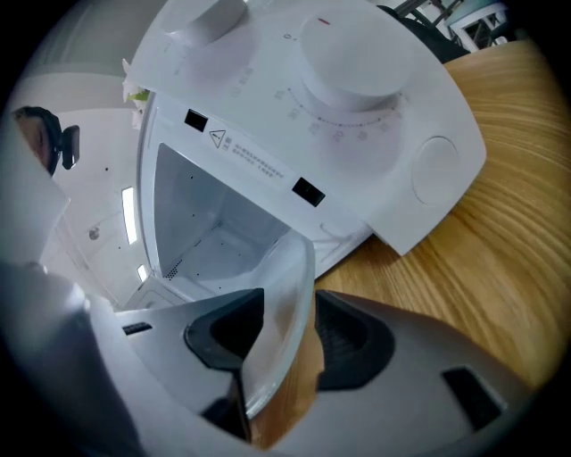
> Could you estimate how far the spot at pixel (209,290) is from the camera? Measure in cm.
26.3 cm
> Work out how far the spot at pixel (331,217) is from the spot at pixel (236,297). Measure in cm.
8.3 cm
> the camera and the spot at pixel (236,297) less than 10 cm apart? Write 1 for yes and 0 for no.
1
> From this vantage point, how far off is the spot at pixel (316,195)? Measure in cm.
9.2 cm
> What's the camera's distance to the spot at pixel (202,220)? Measure in cm.
30.9 cm
> How far into the scene is the spot at pixel (342,311), counting from the camera? Measure in cm.
6.1 cm
> From the camera, how far is the spot at pixel (357,250)? Measure in cm.
13.0 cm
> What distance separates the spot at pixel (331,217) from the camera? Measure in cm.
9.9 cm
